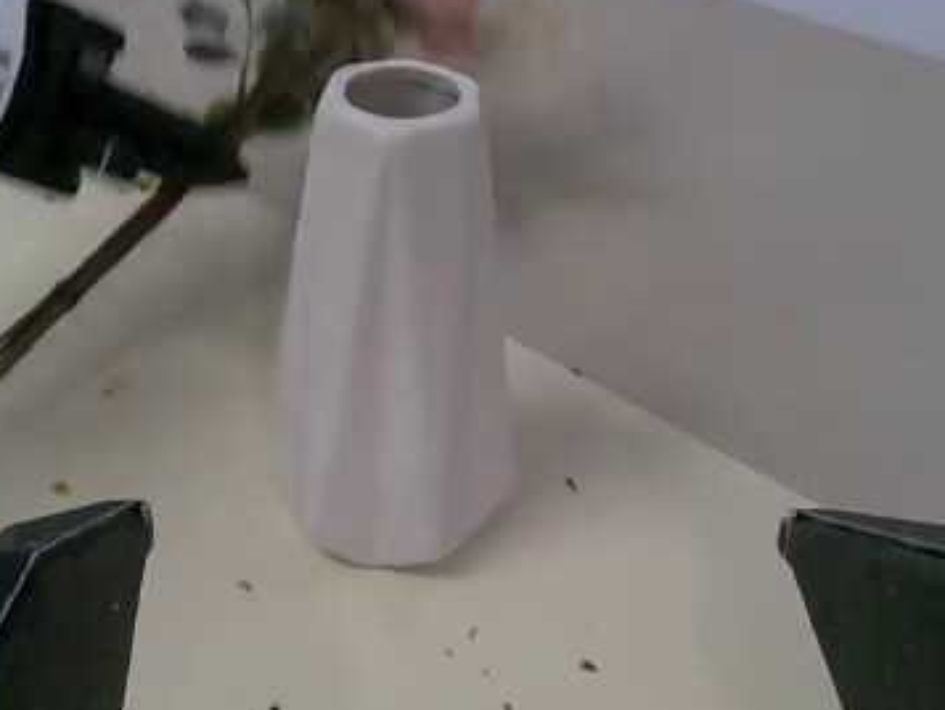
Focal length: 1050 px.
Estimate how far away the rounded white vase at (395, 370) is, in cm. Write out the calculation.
Physical size: about 15.1 cm
Opposite edges: (395, 62), (395, 565)
Size in the image = 565 - 62 = 503 px
Depth = focal length * physical size / size in the image = 1050 * 15.1 / 503 = 31.5 cm
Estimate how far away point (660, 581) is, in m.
0.344
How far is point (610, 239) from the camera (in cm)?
48.7
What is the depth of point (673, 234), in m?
0.494
